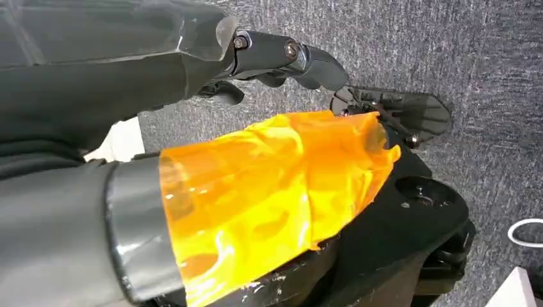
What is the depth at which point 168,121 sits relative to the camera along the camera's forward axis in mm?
808

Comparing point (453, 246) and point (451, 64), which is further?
point (451, 64)

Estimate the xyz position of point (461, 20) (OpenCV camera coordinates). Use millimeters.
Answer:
(274, -200, 401)

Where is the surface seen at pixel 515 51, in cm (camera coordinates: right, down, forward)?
(33.9, -14.7, 38.5)

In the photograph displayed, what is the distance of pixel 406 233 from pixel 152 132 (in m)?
0.848

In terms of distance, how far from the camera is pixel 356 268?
0.465 feet

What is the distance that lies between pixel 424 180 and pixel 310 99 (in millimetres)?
361

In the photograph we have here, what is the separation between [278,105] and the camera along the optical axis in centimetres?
60.2

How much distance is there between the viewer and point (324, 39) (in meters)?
0.509

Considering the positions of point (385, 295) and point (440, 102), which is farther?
point (440, 102)

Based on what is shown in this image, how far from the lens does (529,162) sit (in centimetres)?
41.8

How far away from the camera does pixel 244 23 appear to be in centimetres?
57.6

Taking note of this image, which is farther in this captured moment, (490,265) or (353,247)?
(490,265)

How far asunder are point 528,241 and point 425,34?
1.260ft

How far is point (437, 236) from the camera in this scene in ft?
0.553

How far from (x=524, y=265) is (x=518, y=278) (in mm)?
29

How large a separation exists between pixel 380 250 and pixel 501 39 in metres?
0.413

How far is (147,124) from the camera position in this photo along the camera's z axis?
2.830 feet

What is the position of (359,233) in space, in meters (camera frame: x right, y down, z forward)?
(0.051, 0.048, 0.166)

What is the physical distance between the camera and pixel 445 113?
44.7 centimetres

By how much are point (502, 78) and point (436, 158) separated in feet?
0.505
